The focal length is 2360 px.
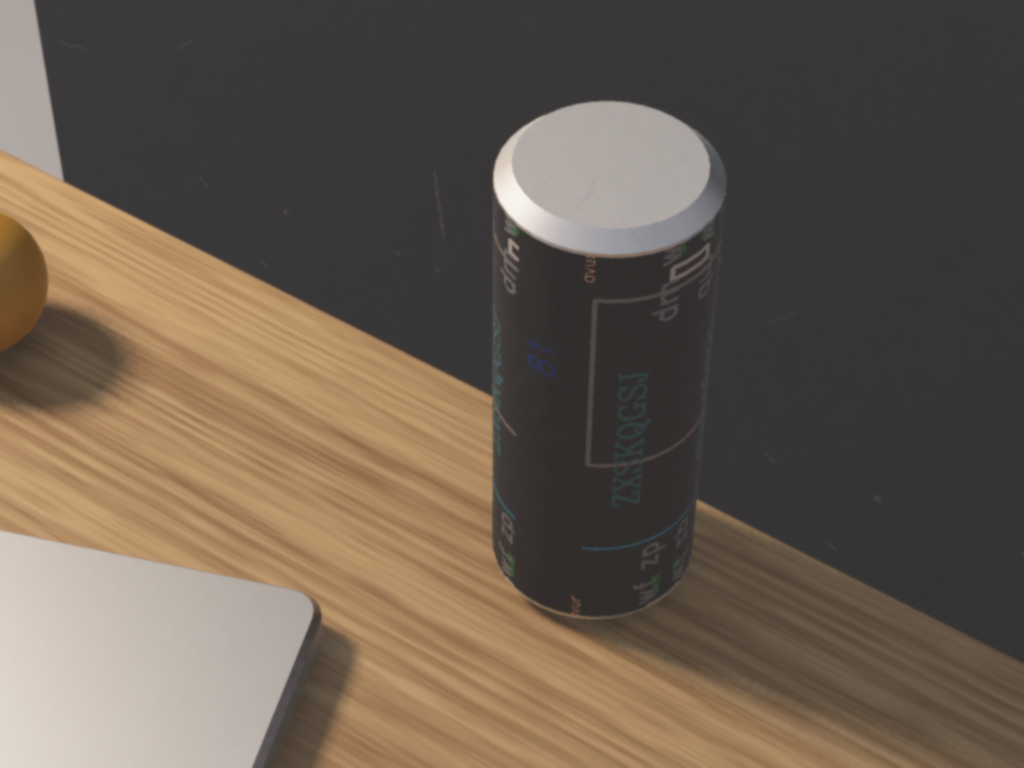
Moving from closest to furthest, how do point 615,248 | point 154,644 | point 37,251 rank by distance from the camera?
point 615,248, point 154,644, point 37,251

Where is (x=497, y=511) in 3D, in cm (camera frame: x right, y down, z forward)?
(-0.4, 3.3, 60.5)

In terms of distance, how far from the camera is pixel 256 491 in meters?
0.643

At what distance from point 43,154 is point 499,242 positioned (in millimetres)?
1522

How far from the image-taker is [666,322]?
537mm

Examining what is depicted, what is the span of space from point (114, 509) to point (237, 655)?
0.072 m

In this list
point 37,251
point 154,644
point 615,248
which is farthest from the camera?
point 37,251

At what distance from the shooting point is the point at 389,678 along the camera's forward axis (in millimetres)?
598

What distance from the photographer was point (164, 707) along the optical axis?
0.576 meters

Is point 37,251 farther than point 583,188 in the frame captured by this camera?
Yes

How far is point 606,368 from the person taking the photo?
1.781ft

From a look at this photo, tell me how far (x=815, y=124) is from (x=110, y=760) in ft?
1.727

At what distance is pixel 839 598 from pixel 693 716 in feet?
0.183

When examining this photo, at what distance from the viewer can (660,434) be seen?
564 mm

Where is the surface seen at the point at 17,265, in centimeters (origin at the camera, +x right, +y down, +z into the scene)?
(-13.8, -3.3, 65.7)

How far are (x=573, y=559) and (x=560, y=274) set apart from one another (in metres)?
0.095

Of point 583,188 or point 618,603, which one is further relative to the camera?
point 618,603

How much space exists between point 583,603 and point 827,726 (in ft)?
0.226

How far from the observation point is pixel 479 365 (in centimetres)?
123.8

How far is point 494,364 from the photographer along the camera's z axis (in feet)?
1.879

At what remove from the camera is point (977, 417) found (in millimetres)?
1044

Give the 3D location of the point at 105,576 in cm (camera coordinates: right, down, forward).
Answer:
(-10.4, 4.9, 60.6)

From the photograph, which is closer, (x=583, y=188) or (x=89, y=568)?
(x=583, y=188)
